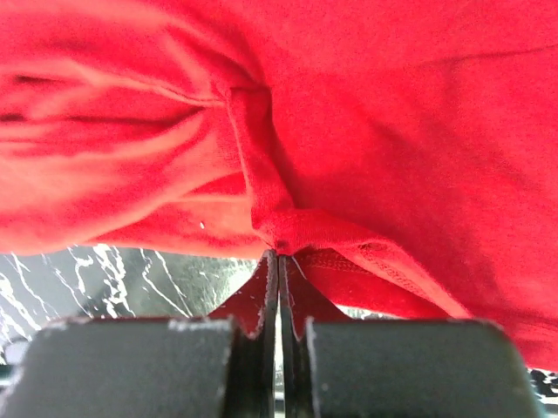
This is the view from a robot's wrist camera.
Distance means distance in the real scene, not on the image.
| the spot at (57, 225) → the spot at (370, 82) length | 220 mm |
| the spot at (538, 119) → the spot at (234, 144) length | 123 mm |
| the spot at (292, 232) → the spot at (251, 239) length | 63 mm |
